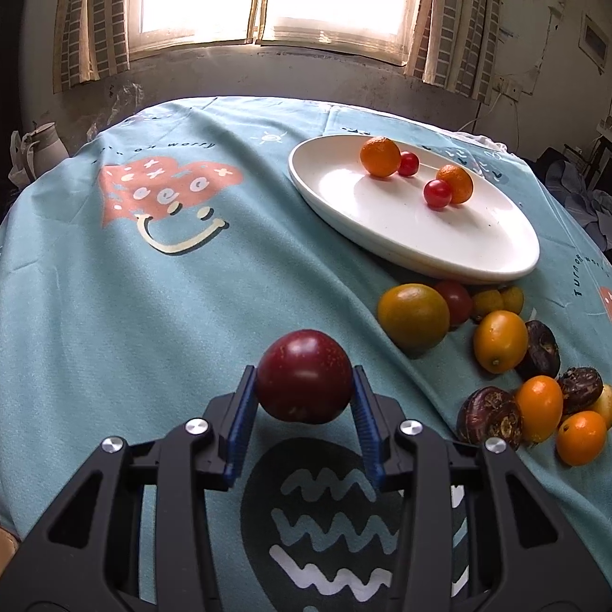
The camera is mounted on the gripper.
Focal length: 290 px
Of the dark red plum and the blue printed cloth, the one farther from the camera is the blue printed cloth.
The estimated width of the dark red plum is 3.7cm.
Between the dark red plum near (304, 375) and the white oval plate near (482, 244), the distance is 23.4cm.
